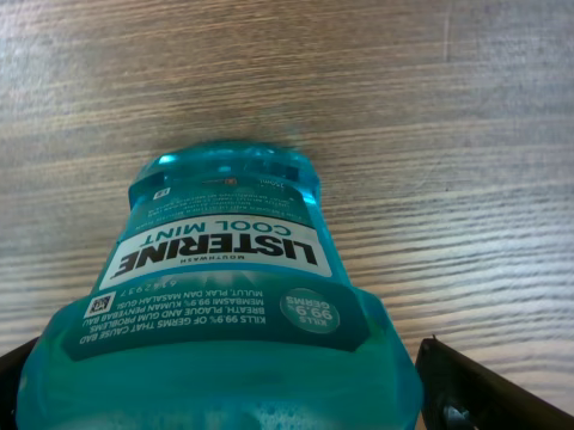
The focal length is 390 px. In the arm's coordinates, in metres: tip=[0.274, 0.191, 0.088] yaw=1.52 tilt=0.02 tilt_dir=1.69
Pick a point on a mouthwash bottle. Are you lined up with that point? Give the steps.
Mouthwash bottle: pixel (225, 335)
Spot straight below the gripper: (233, 198)
Error right in the picture: about -0.001 m
Error up in the picture: about 0.026 m (measured in the arm's xy plane; from this camera angle, the point appears below the landing spot)
Picture right, in the arm's axes = (cos(yaw), sin(yaw)) = (cos(1.52), sin(1.52)) = (0.051, 0.999)
Picture up, in the arm's axes = (-sin(yaw), cos(yaw)) = (-0.999, 0.051)
Move = error right * picture right + error up * picture up = -0.001 * (0.051, 0.999) + 0.026 * (-0.999, 0.051) = (-0.026, 0.000) m
New position = tip + move = (0.274, 0.191) + (-0.026, 0.000) = (0.248, 0.191) m
Distance to move = sqrt((-0.026)^2 + 0.000^2) = 0.026 m
Lined up (within 0.02 m)? 0.026 >= 0.02, so no
